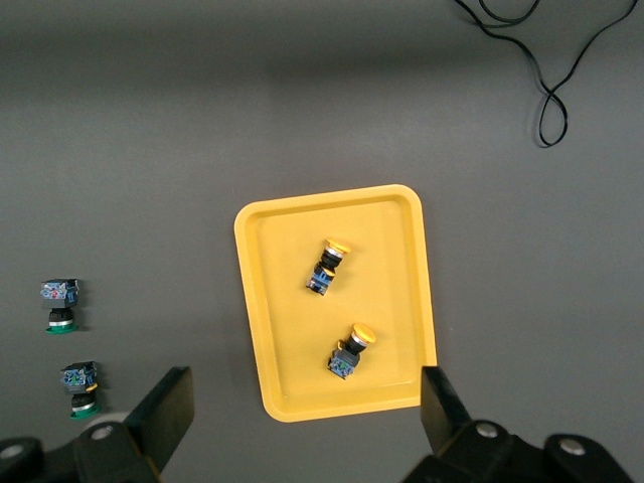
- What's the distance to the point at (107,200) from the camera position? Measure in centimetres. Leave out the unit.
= 57.6
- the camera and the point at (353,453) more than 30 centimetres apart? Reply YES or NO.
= YES
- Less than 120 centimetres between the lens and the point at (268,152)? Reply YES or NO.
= YES
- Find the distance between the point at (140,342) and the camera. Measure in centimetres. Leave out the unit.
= 60.3
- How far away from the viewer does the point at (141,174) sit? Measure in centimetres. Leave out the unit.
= 57.1
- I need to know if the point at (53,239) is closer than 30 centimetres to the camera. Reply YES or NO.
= NO
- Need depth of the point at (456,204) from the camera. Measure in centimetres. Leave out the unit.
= 57.8
